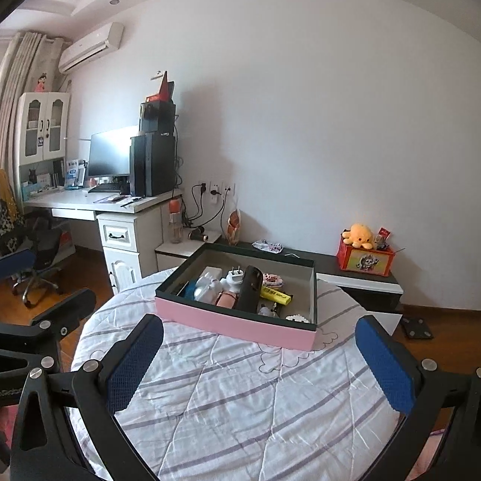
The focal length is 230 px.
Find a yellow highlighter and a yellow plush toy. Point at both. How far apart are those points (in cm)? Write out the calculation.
Yellow highlighter: pixel (267, 293), depth ≈ 44.9 cm
Yellow plush toy: pixel (358, 237), depth ≈ 122.5 cm
Offset across the image ≈ 58.1 cm
Depth offset = 122.5 - 44.9 = 77.6 cm
Total distance = sqrt(offset across the image^2 + depth offset^2) = sqrt(58.1^2 + 77.6^2) = 96.9 cm
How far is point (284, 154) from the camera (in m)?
1.30
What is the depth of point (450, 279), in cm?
137.1
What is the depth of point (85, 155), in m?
1.52
